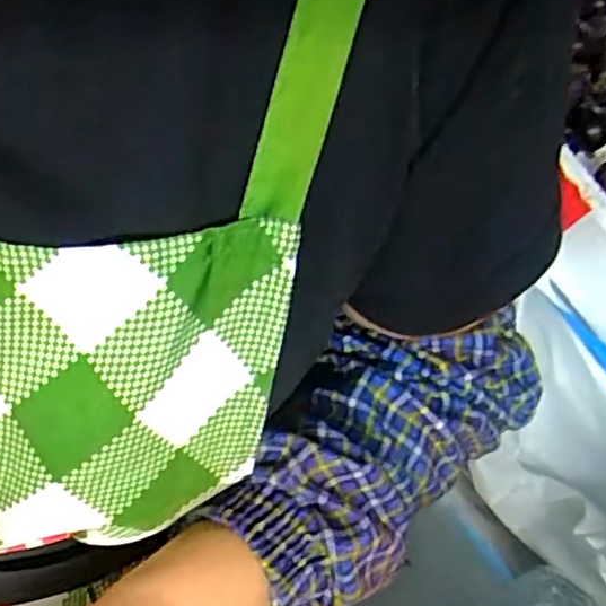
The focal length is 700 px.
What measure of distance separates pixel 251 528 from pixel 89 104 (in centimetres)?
16.5

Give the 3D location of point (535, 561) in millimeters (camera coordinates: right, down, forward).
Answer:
(151, 169, 460)

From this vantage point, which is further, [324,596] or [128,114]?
[324,596]

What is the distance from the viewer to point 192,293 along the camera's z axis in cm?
21.0

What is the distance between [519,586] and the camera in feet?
1.092

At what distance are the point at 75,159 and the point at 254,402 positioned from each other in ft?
0.321

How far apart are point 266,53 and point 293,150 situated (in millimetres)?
27

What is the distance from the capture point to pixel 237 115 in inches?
7.91

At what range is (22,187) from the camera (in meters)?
0.192

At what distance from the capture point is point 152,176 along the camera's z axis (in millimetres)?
202

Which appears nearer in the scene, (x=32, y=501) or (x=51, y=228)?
(x=51, y=228)

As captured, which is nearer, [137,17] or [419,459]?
[137,17]

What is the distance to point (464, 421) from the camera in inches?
12.76

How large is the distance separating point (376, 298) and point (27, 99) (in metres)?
0.164

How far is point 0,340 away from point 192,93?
94 mm

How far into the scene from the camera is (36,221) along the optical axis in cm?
19.6

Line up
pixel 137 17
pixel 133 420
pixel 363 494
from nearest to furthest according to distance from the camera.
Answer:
pixel 137 17 < pixel 133 420 < pixel 363 494

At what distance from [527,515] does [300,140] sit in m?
0.349

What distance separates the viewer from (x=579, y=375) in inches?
16.97

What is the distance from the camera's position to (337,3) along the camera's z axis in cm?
19.1

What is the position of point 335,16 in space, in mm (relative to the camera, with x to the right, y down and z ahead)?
(8, -77, 191)

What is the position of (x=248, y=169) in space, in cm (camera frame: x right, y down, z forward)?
(-1.6, -3.9, 20.6)

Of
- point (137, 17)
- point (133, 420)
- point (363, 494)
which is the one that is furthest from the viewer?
point (363, 494)
